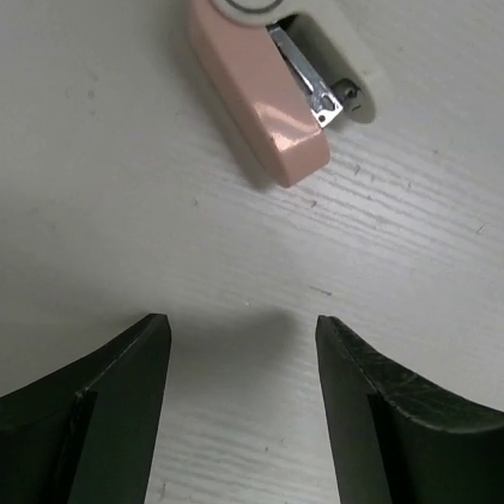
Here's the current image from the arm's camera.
**Measure how far the pink stapler is from the gripper's fingertips.**
3.2 in, roughly.

